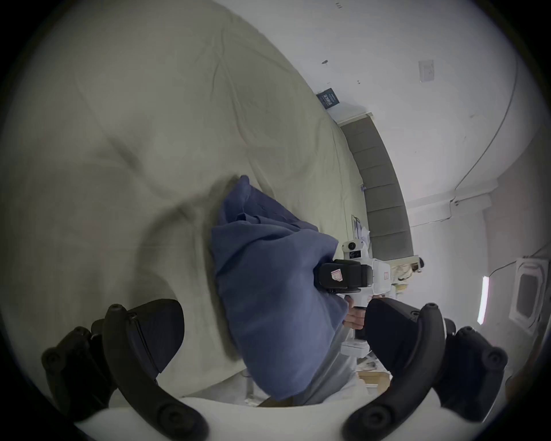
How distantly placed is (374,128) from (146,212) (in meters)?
1.448

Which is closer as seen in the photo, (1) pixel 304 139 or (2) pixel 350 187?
(1) pixel 304 139

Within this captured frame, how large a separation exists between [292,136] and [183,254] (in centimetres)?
27.2

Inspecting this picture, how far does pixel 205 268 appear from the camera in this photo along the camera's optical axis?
0.117 m

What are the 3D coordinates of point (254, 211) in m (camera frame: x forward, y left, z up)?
(0.166, 0.022, 0.010)

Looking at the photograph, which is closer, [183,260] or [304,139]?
[183,260]

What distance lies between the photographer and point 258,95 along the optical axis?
20.8 centimetres

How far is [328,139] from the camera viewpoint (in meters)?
0.554

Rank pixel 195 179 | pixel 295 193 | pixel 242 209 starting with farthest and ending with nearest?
pixel 295 193 → pixel 242 209 → pixel 195 179

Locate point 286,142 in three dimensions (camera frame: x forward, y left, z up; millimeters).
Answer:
(257, -18, 134)

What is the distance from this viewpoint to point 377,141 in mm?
976

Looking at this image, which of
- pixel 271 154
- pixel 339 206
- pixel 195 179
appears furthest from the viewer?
pixel 339 206

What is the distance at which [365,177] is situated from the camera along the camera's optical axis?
100.5 cm

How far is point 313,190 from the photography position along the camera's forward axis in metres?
0.328

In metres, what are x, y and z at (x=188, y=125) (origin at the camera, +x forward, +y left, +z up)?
(0.113, 0.076, 0.084)

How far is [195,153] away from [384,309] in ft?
0.555

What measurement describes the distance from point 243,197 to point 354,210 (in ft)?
2.350

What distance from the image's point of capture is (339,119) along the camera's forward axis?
3.943 feet

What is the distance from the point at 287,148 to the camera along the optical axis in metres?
0.256

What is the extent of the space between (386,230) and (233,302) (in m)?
1.120

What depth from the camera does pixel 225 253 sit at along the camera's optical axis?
4.75 inches

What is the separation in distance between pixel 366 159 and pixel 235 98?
1.144 metres

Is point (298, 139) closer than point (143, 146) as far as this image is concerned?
No
